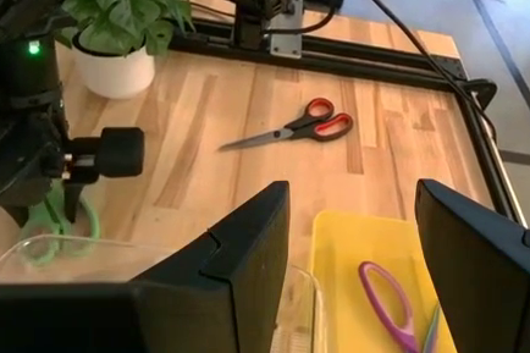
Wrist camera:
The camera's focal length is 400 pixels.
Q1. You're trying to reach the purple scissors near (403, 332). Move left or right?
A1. right

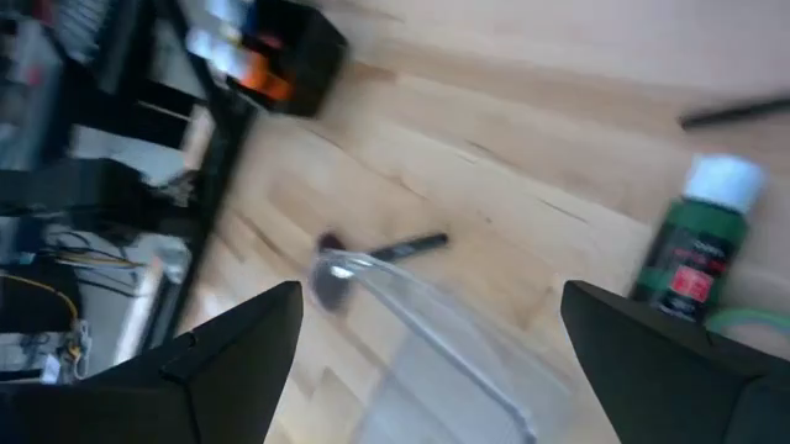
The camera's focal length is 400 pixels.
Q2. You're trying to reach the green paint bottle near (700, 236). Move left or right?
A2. right

